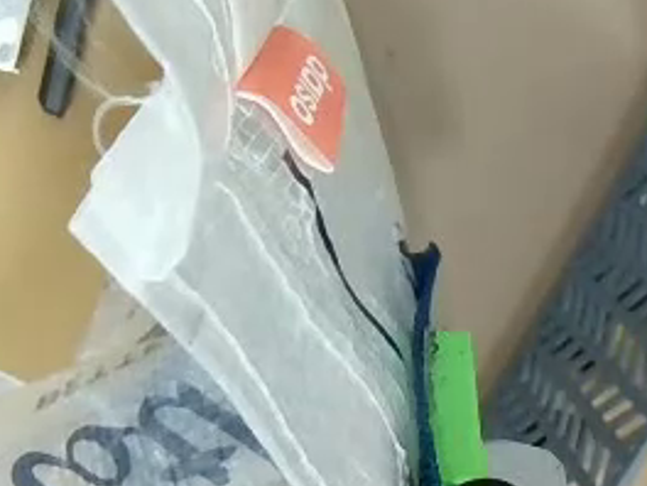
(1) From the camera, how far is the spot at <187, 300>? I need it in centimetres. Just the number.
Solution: 8.0
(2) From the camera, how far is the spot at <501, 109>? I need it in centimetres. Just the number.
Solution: 36.2
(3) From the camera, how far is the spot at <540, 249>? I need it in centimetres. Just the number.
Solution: 38.0
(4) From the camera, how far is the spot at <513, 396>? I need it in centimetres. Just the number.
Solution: 37.0
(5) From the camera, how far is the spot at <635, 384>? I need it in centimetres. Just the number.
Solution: 29.0
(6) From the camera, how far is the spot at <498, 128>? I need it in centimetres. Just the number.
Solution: 36.4
